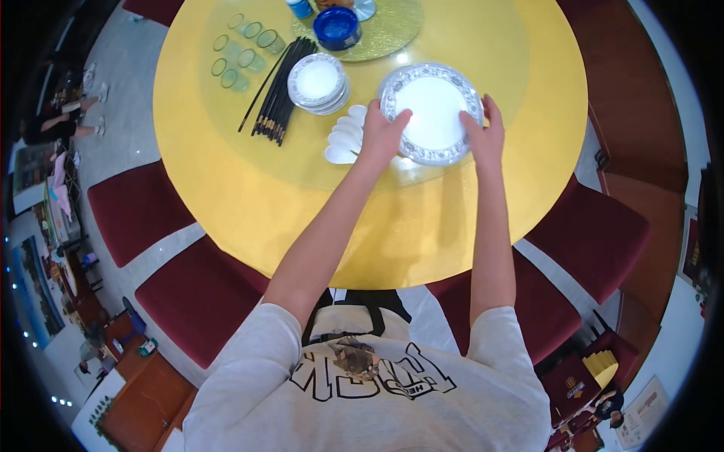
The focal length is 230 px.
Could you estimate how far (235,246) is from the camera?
63.3cm

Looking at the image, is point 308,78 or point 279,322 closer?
point 279,322

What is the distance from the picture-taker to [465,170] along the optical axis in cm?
53.1

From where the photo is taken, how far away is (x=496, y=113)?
12.98 inches

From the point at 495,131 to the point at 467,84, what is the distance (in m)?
0.09

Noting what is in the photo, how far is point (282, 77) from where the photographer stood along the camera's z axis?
0.46 metres

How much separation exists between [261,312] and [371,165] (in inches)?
10.06

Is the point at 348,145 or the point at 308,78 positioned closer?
the point at 308,78

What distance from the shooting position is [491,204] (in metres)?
0.34

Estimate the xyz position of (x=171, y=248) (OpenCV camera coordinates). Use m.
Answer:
(-1.822, 0.250, 1.641)

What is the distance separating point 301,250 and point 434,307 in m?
1.55

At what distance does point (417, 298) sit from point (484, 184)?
1.35 m

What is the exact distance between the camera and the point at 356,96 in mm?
583

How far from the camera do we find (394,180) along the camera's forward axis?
0.56m

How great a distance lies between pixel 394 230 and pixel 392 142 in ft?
0.93

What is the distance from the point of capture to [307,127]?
51.4cm

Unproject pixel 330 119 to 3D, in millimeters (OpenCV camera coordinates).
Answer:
(-78, -241, 504)

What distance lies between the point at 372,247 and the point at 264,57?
60.0 cm

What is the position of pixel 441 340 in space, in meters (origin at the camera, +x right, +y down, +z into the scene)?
(0.594, 0.908, 1.540)

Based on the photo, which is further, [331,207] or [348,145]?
[348,145]

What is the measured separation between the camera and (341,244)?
1.116 ft

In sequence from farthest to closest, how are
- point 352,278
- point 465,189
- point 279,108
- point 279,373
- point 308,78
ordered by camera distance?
point 352,278, point 465,189, point 279,108, point 308,78, point 279,373

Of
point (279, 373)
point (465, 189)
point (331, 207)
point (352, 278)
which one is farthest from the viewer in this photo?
point (352, 278)
